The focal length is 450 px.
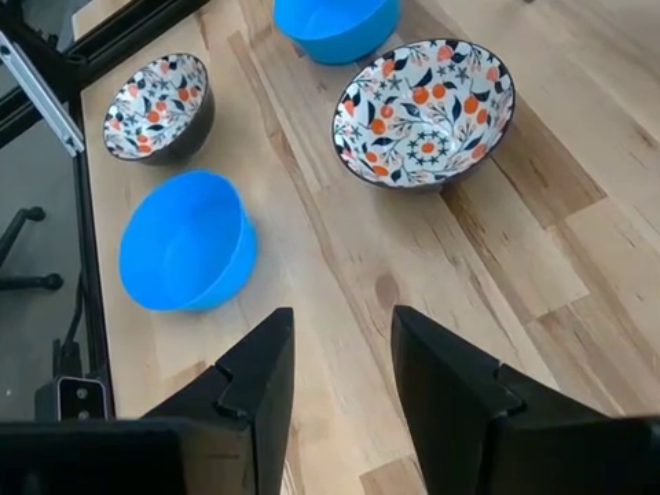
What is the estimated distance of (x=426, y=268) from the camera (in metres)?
0.317

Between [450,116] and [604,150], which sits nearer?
[604,150]

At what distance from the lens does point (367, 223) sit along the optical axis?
348 millimetres

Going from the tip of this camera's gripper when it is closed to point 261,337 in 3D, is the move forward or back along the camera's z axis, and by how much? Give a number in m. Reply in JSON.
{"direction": "back", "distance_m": 0.025}

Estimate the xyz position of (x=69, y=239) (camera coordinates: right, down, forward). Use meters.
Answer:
(-1.121, -0.033, 1.845)

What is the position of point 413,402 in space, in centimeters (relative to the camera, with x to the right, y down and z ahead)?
(1.6, 3.0, 8.8)

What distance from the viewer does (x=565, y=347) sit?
269 millimetres

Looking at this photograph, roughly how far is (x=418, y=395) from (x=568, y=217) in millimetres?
256

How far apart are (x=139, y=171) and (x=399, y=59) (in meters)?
0.299

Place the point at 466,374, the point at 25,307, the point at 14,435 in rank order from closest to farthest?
the point at 14,435, the point at 466,374, the point at 25,307

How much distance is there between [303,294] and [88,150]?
1.179ft

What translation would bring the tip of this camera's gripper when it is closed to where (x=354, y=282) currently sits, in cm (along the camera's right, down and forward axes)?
(1.3, 0.7, 22.3)

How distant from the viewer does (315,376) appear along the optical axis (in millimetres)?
315

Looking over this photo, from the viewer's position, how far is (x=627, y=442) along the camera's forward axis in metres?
0.039

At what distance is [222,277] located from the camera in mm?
322

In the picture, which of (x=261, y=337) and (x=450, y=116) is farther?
(x=450, y=116)

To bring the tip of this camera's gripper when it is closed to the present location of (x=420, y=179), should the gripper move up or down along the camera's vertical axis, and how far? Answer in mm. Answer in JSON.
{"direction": "up", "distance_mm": 69}

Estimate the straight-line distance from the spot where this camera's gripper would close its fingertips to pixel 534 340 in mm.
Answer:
209

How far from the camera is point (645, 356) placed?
254mm

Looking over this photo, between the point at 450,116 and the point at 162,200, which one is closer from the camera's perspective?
the point at 450,116

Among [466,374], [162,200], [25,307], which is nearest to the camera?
[466,374]

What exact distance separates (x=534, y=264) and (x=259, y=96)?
0.303 meters

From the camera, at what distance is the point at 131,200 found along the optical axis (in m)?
0.459

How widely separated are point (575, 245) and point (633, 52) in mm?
153

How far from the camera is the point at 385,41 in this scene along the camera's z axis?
0.412 m

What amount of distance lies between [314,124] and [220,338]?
20.7cm

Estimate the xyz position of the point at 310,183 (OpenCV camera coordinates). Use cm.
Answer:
(-1.8, -5.5, 38.3)
